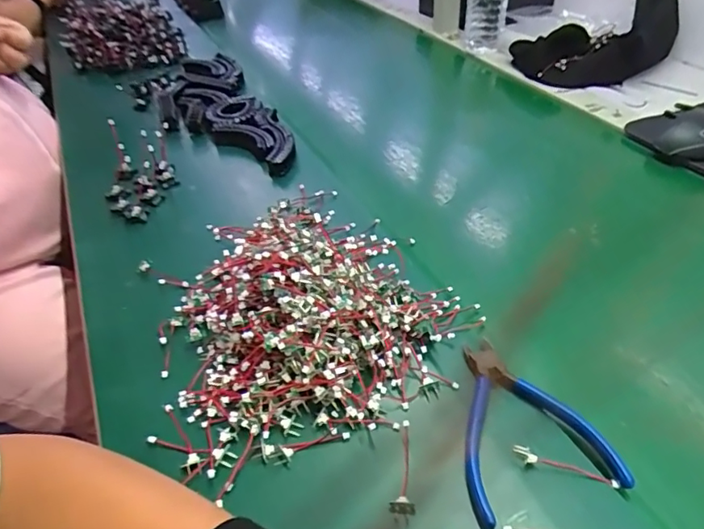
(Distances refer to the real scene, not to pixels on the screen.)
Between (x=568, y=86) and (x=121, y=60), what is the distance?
30.88 inches

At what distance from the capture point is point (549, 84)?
86.3 cm

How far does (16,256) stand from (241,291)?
465 millimetres

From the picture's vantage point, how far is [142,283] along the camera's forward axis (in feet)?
1.70

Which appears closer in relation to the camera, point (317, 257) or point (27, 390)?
point (317, 257)

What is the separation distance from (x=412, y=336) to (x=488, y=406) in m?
0.08

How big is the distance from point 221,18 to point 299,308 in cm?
97.2

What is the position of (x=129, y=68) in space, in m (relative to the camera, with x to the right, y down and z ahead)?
(-0.399, -0.349, 0.986)

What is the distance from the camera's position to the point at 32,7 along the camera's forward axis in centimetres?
108.5

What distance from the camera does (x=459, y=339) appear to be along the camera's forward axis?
1.370ft

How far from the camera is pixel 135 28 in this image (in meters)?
1.02

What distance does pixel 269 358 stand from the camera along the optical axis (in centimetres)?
38.9

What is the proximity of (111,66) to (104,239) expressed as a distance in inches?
20.95

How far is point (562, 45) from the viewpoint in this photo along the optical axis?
0.87 m

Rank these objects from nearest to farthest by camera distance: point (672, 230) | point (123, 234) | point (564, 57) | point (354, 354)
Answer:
point (354, 354) → point (123, 234) → point (672, 230) → point (564, 57)

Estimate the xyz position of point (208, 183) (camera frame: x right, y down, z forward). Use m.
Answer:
(-0.179, -0.099, 0.673)

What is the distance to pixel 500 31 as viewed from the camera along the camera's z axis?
3.221 feet

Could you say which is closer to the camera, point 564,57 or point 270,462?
point 270,462

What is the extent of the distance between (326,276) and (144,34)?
829 mm

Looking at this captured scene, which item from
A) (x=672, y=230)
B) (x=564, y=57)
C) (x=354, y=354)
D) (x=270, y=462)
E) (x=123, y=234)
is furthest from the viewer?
(x=564, y=57)

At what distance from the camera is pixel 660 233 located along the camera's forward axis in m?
0.74

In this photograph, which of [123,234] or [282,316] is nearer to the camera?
[282,316]

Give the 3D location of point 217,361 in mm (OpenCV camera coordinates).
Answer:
(-106, 79, 417)
